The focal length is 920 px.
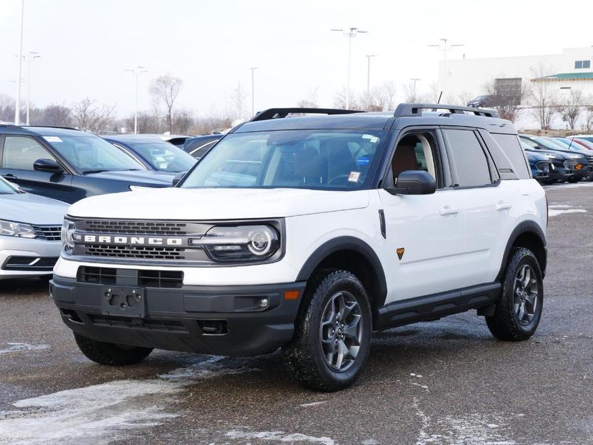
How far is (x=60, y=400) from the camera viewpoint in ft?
18.0

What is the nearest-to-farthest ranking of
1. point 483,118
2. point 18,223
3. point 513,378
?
1. point 513,378
2. point 483,118
3. point 18,223

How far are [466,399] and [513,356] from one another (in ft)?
4.85

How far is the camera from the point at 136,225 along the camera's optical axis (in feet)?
17.7

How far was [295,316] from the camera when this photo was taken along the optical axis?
532cm

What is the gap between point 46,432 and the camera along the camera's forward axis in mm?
4809

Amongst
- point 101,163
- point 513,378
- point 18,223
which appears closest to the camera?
point 513,378

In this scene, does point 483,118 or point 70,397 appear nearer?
point 70,397

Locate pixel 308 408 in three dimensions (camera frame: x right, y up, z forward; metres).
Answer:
(0.07, -1.08, 5.31)

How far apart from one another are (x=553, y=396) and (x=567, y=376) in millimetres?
592

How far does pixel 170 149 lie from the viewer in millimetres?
15203

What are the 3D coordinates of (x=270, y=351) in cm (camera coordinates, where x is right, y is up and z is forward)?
(-15, -75, 533)

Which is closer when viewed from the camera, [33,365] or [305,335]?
[305,335]

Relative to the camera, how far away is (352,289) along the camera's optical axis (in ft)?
18.8

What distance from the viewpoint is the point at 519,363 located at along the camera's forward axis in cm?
666

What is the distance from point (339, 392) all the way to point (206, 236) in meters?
1.32

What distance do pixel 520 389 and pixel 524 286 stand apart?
6.36ft

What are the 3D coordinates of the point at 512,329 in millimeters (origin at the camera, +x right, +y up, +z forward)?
(1728, -854, 7355)

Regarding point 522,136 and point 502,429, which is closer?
point 502,429

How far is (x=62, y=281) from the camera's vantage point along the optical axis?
5648 millimetres

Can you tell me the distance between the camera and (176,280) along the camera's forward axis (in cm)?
526

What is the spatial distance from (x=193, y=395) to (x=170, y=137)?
1340 cm

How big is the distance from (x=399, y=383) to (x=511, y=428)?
3.74 ft
